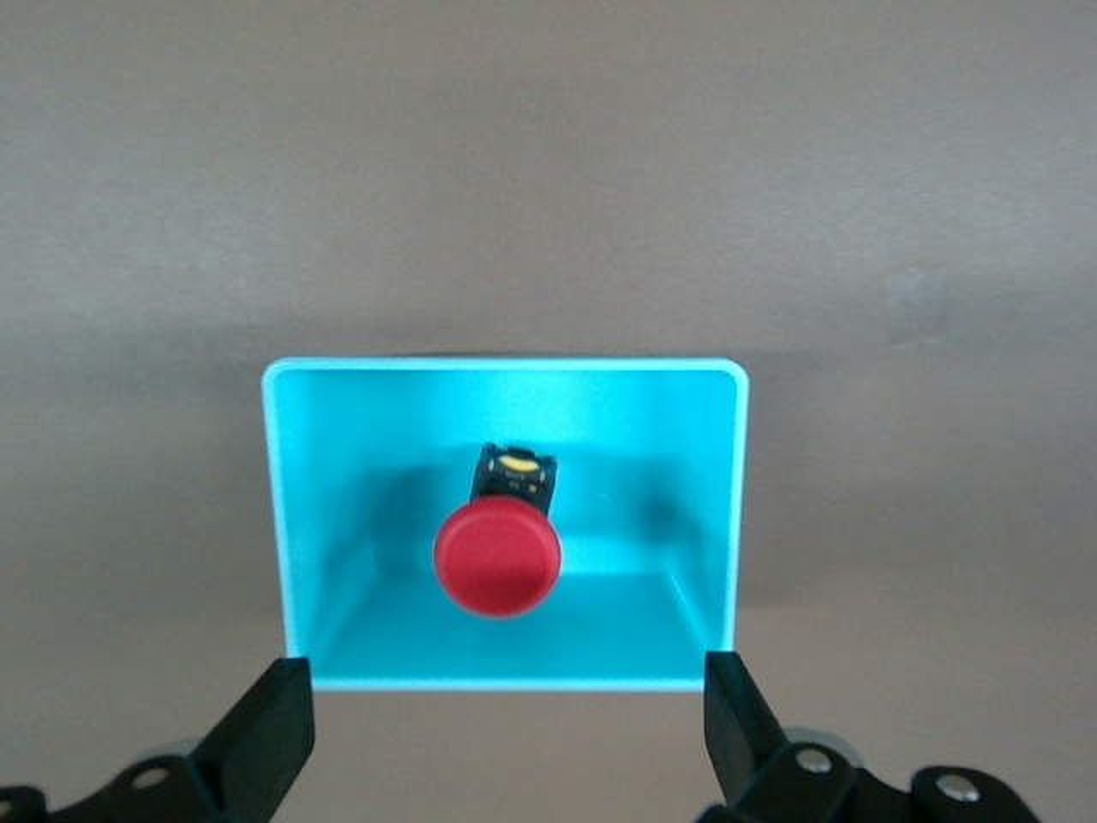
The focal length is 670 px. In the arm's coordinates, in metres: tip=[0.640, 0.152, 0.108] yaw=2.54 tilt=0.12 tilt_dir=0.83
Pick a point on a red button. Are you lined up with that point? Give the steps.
Red button: pixel (497, 549)
Going straight down, the gripper lands at: (521, 601)
Error right in the picture ≈ -0.006 m
Error up in the picture ≈ 0.016 m
Picture right, in the arm's axes = (cos(yaw), sin(yaw)) = (cos(2.54), sin(2.54)) = (-0.824, 0.566)
Picture up, in the arm's axes = (-sin(yaw), cos(yaw)) = (-0.566, -0.824)
Move = error right × picture right + error up × picture up = -0.006 × (-0.824, 0.566) + 0.016 × (-0.566, -0.824) = (-0.004, -0.017) m
New position = tip + move = (0.640, 0.152) + (-0.004, -0.017) = (0.636, 0.135) m
Length of the move = √((-0.004)² + (-0.017)²) = 0.017 m
Lined up (within 0.02 m)? 0.017 < 0.02, so yes
